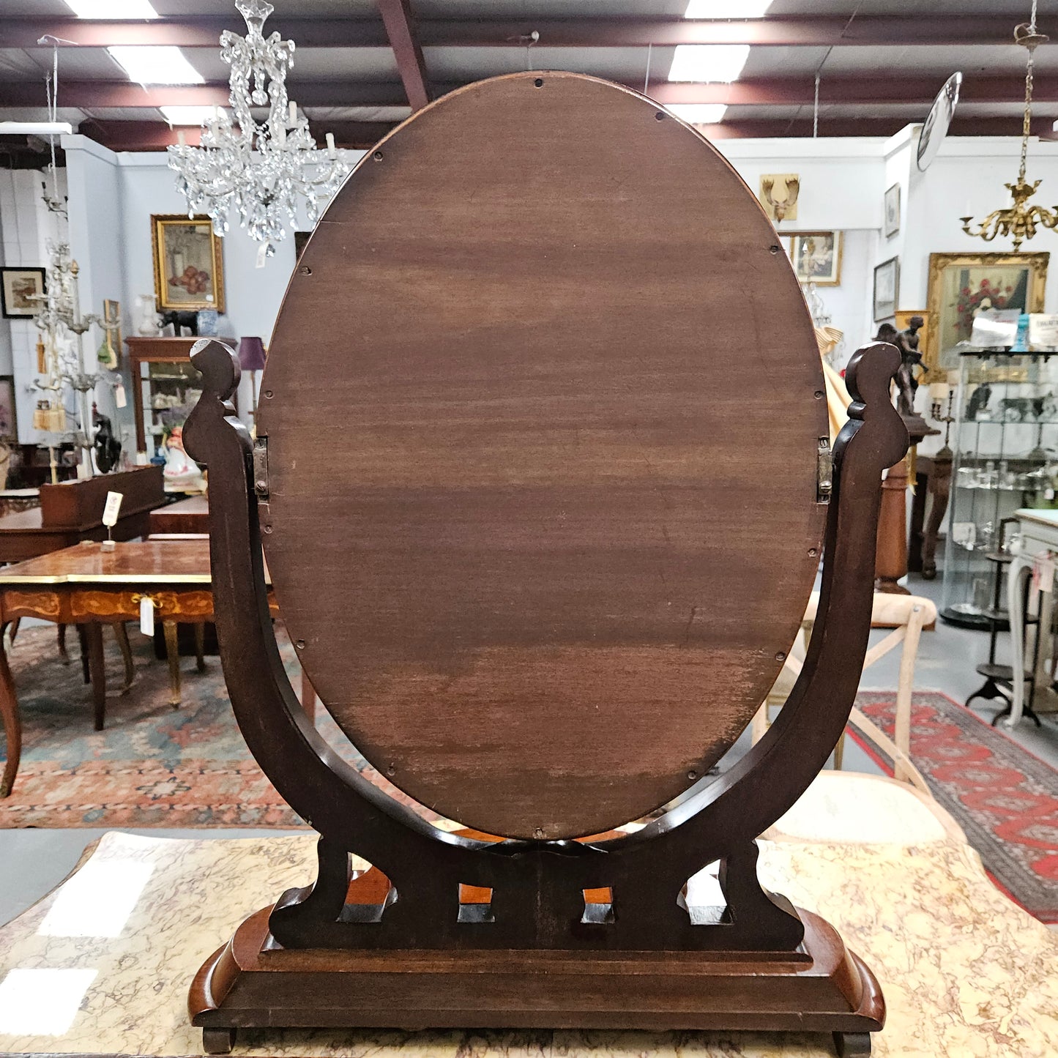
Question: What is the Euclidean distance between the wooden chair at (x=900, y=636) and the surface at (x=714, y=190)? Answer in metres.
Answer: ~1.45 m

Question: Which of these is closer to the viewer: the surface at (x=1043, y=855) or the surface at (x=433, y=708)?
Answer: the surface at (x=433, y=708)

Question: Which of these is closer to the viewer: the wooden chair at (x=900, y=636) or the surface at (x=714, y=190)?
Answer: the surface at (x=714, y=190)

